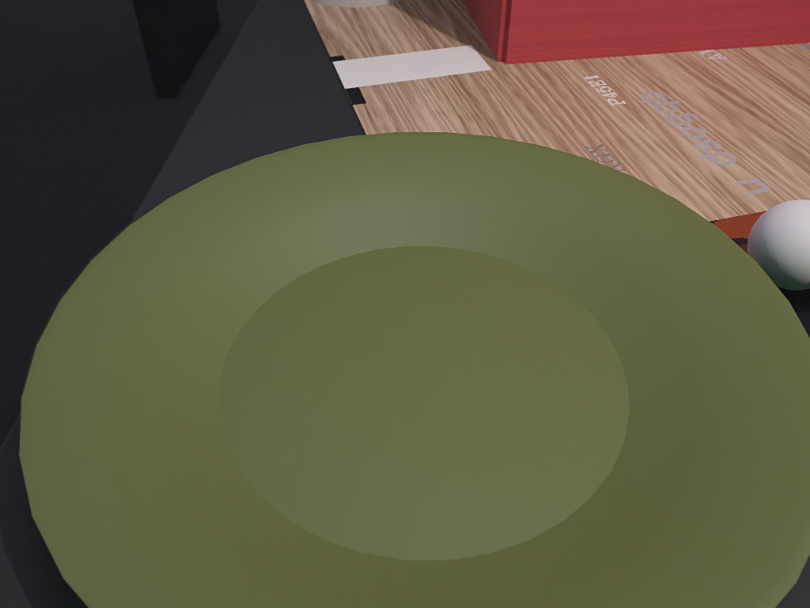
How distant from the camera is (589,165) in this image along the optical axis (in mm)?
235

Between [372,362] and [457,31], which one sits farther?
[457,31]

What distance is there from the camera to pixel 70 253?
164.1 centimetres

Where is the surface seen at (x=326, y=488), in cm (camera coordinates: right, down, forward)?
(-1.8, 4.3, 16.7)

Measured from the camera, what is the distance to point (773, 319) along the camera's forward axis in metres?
0.184

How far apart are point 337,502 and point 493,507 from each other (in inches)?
1.40

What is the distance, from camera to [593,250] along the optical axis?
22.1 centimetres

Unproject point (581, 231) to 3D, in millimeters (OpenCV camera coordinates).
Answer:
(55, -23, 226)

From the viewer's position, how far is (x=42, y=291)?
5.074 ft

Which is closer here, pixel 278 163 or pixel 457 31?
pixel 278 163

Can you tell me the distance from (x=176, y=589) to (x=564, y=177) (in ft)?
0.547

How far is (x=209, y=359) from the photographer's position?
0.195 metres

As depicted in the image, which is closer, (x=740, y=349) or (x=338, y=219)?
(x=740, y=349)

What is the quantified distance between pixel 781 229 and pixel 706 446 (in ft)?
0.259

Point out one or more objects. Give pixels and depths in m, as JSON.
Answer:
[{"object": "plate", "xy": [422, 393], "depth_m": 0.188}]

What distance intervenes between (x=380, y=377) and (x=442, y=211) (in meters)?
0.070

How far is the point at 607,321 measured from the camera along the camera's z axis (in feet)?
0.677

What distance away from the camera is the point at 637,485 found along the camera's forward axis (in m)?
0.164
